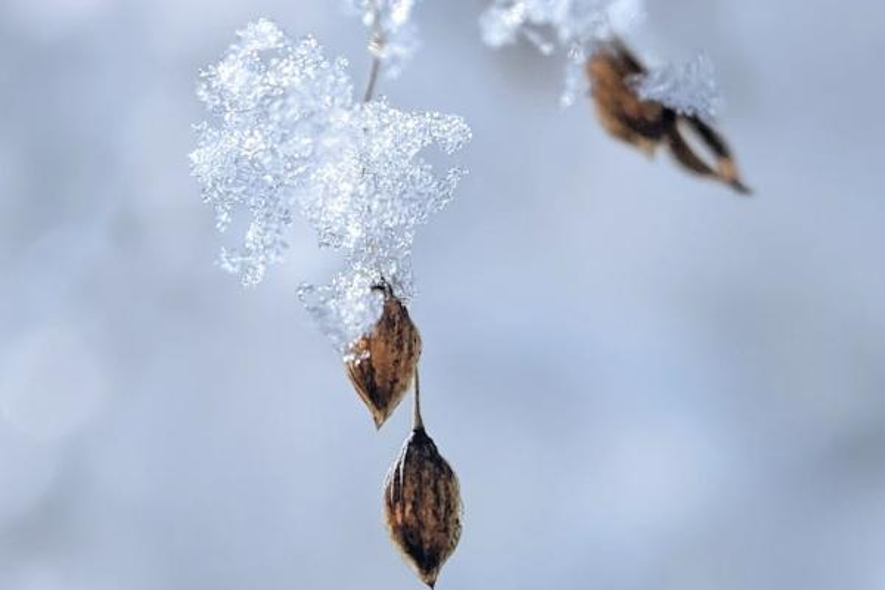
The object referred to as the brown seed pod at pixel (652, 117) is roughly 1.3 cm long.
